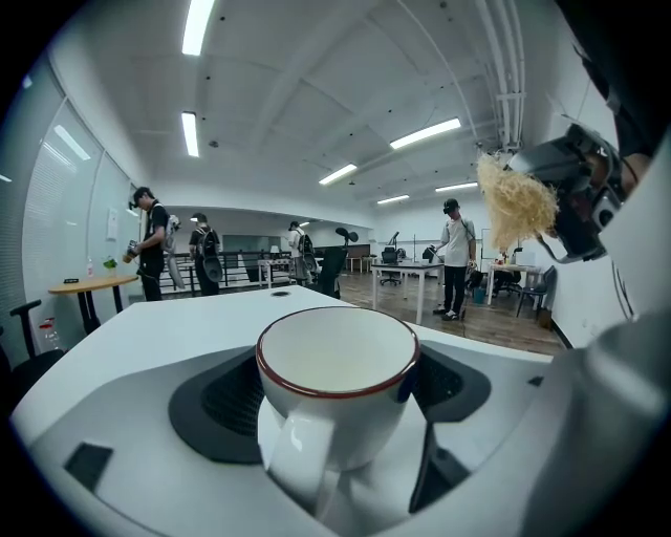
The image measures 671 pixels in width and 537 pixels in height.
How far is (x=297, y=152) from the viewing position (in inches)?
142.65

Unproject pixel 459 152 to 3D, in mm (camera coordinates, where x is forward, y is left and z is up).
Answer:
(2875, -3031, 2854)

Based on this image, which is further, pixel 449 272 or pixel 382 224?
pixel 382 224

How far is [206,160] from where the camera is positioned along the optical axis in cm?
295.7

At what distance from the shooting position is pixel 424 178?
4.473 metres

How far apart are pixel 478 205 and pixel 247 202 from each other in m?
7.275

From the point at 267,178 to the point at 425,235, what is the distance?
582.7 centimetres

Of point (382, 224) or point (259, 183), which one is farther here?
point (382, 224)

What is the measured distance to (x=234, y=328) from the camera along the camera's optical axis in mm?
272

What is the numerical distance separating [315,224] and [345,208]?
155.0 cm

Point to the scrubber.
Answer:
(513, 206)

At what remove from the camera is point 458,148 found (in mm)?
2746

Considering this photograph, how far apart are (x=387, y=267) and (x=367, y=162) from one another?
137.96 inches

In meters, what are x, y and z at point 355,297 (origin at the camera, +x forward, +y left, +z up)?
(3.445, -0.383, -0.687)

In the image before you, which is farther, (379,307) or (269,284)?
(269,284)

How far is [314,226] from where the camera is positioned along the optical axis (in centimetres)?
684.4

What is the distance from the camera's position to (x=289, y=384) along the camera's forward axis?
0.061 metres

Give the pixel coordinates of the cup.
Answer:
(336, 379)

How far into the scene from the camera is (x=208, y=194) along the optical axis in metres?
3.219
